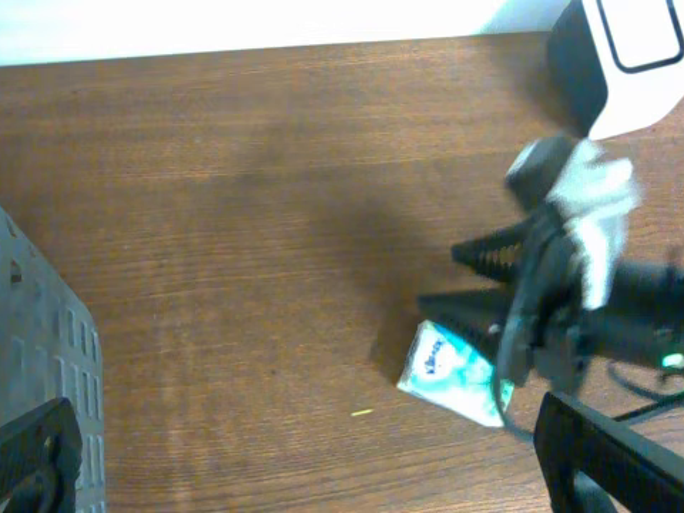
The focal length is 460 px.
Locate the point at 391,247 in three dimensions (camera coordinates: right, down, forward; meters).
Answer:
(0.041, -0.008, 0.401)

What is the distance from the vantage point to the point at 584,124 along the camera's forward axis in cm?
46.2

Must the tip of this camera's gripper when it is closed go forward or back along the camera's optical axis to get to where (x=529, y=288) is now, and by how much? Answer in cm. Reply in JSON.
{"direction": "forward", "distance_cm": 14.6}

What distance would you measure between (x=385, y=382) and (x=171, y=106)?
0.32 meters

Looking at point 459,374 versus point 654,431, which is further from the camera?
point 654,431

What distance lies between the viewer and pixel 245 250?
387mm

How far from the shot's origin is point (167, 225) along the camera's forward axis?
388mm

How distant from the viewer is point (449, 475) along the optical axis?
336mm

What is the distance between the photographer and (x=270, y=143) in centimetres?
42.9

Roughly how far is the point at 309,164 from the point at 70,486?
0.36 m

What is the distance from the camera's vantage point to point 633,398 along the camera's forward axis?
0.37 meters

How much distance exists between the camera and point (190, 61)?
0.46 metres

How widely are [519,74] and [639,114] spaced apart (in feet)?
0.38

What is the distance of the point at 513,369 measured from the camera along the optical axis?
269mm

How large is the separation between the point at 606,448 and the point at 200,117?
43.1cm

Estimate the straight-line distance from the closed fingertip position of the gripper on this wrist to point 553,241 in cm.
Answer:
18.3

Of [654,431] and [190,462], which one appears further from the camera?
[654,431]

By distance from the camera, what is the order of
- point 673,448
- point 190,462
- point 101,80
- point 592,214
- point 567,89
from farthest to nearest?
1. point 567,89
2. point 101,80
3. point 673,448
4. point 190,462
5. point 592,214

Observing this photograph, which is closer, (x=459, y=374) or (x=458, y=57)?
(x=459, y=374)

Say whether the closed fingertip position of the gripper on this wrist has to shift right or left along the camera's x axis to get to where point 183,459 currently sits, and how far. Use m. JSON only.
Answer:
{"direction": "left", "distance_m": 0.106}

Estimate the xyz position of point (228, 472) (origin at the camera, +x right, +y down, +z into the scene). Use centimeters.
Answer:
(-8.0, 15.3, 32.1)

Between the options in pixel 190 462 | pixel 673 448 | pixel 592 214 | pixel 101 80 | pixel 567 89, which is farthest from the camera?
pixel 567 89

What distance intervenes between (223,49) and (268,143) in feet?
0.41

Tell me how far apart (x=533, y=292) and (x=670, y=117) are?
37.2 cm

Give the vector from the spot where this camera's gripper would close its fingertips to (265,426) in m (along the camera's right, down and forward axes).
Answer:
(-0.049, 0.091, 0.241)

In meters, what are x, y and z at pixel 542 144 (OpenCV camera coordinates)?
(0.102, -0.057, 0.243)

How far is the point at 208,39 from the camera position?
1.489ft
